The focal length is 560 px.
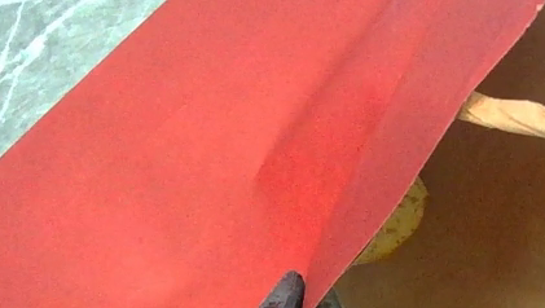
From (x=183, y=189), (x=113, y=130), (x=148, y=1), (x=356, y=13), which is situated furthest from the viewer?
(x=148, y=1)

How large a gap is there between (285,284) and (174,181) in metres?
0.109

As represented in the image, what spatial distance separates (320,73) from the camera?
0.202 m

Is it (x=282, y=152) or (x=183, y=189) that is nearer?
(x=282, y=152)

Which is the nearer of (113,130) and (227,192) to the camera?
(227,192)

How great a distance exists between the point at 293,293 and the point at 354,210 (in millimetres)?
27

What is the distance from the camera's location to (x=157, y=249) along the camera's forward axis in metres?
0.229

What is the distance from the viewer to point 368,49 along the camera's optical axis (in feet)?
0.624

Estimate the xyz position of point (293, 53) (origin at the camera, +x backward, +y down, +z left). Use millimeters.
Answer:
(-209, -36, -8)

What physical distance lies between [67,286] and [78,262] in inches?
0.46

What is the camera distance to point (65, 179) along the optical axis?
256mm

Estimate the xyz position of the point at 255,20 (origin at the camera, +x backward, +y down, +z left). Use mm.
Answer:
(-218, -50, 6)

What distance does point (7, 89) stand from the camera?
0.451 meters

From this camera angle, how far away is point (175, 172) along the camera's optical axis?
0.231 m

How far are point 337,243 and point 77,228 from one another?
0.499 ft

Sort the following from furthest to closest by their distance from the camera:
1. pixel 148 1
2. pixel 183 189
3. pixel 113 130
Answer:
pixel 148 1
pixel 113 130
pixel 183 189

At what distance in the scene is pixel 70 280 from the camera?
0.246m

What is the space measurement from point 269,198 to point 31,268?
12.3 centimetres

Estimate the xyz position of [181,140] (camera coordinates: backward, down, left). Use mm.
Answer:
(-231, -5, 36)

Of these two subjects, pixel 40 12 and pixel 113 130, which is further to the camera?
pixel 40 12

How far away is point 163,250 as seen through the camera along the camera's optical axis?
227 millimetres

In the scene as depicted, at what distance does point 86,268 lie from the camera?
0.243 meters

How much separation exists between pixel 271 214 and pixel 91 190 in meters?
0.092
